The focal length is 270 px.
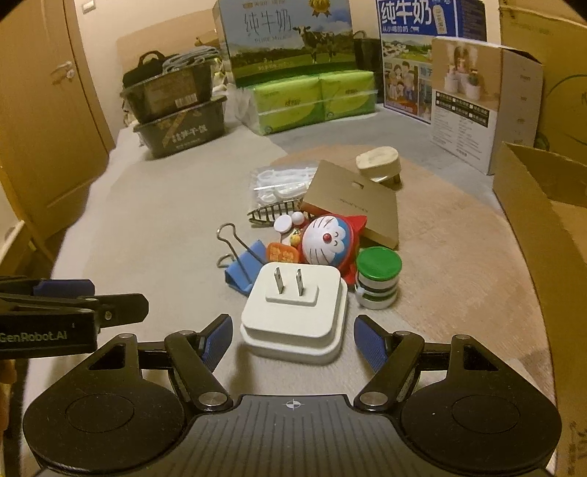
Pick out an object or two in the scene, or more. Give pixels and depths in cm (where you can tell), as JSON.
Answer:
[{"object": "Doraemon toy", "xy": [328, 240], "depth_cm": 18.0}, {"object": "flat brown box", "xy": [352, 202], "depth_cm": 23.2}, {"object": "white carton", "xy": [477, 110], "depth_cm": 26.1}, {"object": "blue binder clip", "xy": [244, 270], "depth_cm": 20.3}, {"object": "wooden door", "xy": [48, 110]}, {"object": "green-lidded jar", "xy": [378, 277], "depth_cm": 16.3}]

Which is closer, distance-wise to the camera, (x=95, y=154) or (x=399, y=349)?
(x=399, y=349)

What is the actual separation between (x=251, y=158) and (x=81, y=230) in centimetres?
30.1

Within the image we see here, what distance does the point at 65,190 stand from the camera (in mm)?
1283

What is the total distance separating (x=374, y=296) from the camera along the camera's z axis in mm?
172

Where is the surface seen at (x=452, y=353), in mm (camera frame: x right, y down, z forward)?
(50, 31, 72)

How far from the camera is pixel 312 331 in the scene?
146 millimetres

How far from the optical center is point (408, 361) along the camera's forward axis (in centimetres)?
7.4

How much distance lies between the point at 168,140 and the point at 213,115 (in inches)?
4.03

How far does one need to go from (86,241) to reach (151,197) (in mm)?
119

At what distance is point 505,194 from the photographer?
22.5 centimetres

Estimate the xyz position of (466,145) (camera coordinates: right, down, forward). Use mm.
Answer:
(245, -154, 308)

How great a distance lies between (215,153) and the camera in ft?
1.461

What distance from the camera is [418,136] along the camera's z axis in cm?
39.9

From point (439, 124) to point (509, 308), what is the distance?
313 millimetres

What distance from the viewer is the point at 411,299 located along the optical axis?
0.181 meters

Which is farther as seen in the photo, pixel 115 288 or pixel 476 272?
pixel 115 288

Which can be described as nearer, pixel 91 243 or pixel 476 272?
pixel 476 272
